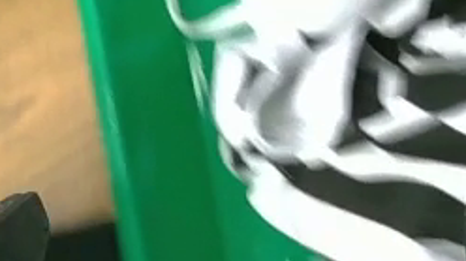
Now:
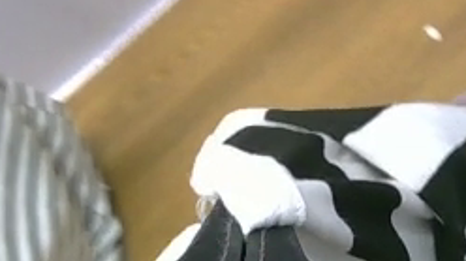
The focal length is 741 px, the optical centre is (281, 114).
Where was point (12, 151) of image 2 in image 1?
out of view
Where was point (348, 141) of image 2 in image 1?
out of view
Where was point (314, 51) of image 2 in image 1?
out of view
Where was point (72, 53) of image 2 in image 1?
out of view
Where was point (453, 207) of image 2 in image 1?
out of view
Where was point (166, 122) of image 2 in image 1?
out of view
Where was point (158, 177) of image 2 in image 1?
out of view
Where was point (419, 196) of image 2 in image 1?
out of view
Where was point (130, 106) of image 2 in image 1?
out of view
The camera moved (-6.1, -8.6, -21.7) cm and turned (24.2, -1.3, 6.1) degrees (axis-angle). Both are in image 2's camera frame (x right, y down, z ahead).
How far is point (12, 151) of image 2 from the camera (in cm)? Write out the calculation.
In image 1: out of view, so can't triangulate
Depth by eye ≈ 60.8 cm
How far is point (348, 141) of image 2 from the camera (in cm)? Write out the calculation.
In image 1: out of view, so can't triangulate
Depth by eye ≈ 18.4 cm
